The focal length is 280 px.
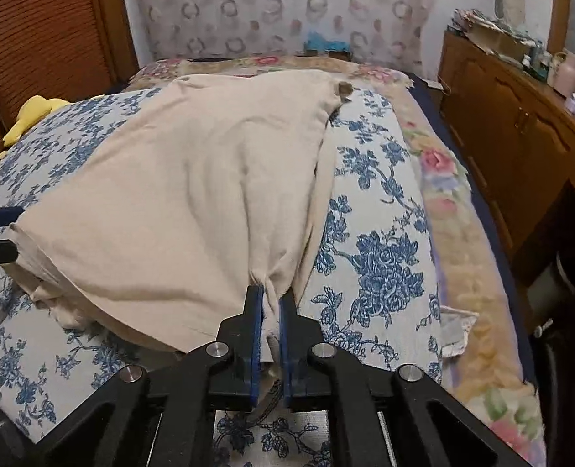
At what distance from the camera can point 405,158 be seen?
25.5 centimetres

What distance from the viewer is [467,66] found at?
1.208 meters

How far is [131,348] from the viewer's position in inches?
5.77

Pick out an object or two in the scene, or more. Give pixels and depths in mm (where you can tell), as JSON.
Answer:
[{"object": "yellow cloth", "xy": [33, 114]}, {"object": "plain pale-peach cotton garment", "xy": [199, 196], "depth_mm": 191}]

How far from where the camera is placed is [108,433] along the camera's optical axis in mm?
44

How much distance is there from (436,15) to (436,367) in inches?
84.53

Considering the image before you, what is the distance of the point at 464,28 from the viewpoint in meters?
1.129

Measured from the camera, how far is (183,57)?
1.807 m

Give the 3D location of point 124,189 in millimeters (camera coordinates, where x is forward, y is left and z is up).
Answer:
(209, 136, 37)

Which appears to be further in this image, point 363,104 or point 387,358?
point 363,104

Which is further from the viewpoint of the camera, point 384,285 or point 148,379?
point 384,285

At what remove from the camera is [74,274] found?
0.144 meters

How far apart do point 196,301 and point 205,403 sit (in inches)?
3.50

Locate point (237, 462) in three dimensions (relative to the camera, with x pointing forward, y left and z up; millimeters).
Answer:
(108, 23, -116)

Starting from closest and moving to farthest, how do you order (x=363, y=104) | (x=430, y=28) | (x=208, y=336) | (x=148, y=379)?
(x=148, y=379) → (x=208, y=336) → (x=363, y=104) → (x=430, y=28)

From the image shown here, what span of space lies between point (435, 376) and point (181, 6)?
7.686ft

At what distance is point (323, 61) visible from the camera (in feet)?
3.950

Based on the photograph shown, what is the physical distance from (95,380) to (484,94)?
5.578 feet
